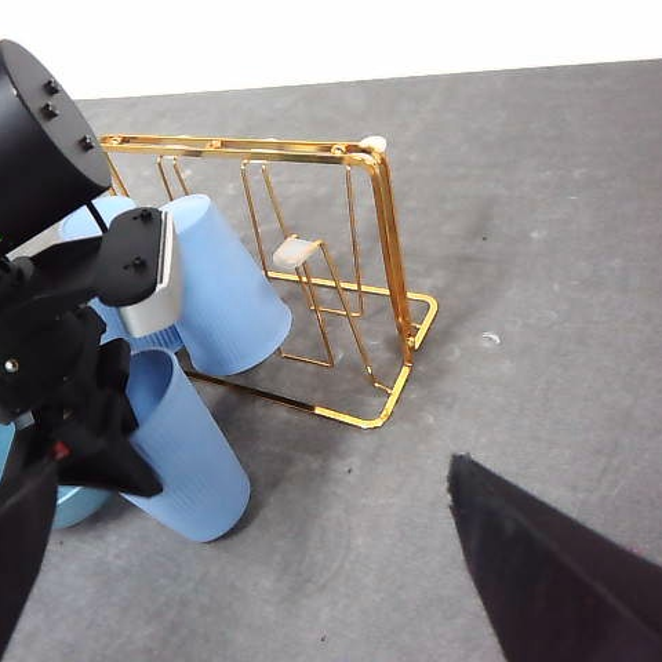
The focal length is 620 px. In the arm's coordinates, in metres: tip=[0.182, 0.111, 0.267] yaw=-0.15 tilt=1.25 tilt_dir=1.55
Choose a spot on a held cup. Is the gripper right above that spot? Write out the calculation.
Held cup: at (192, 462)
Going straight down, the gripper lands: below the image
Offset right in the image ≈ -0.090 m
Offset up in the image ≈ 0.137 m
Image right, in the arm's axes = (cos(yaw), sin(yaw)) = (cos(-0.15), sin(-0.15)) = (0.989, -0.149)
Image up, in the arm's axes = (-sin(yaw), cos(yaw)) = (0.149, 0.989)
Move = offset right × image right + offset up × image up = -0.090 × (0.989, -0.149) + 0.137 × (0.149, 0.989) = (-0.069, 0.149) m
Goal = tip + move = (0.182, 0.111) + (-0.069, 0.149) = (0.113, 0.260) m
Distance to move = √((-0.069)² + 0.149²) = 0.164 m
Lined up (within 0.02 m)? 0.164 ≥ 0.02, so no
